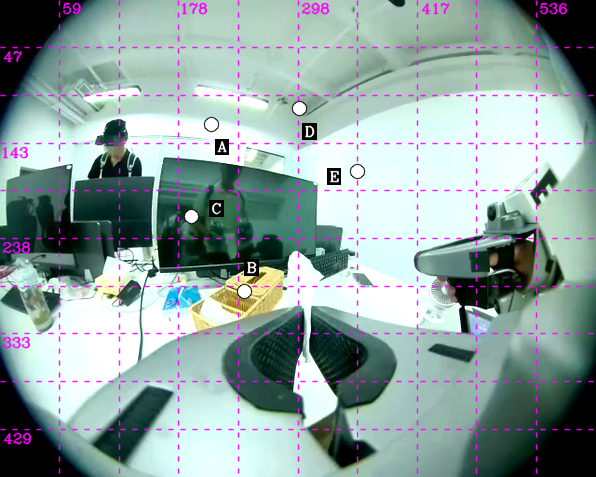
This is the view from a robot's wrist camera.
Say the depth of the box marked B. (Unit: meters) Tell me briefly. Looks like 0.36 m.
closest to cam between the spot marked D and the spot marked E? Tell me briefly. Pretty sure it's the spot marked E.
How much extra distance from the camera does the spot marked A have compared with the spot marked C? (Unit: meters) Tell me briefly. 1.58 m, approximately.
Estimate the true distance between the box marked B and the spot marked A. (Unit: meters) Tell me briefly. The distance is about 3.16 m.
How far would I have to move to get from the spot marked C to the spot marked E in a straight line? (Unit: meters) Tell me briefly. They're about 1.90 m apart.
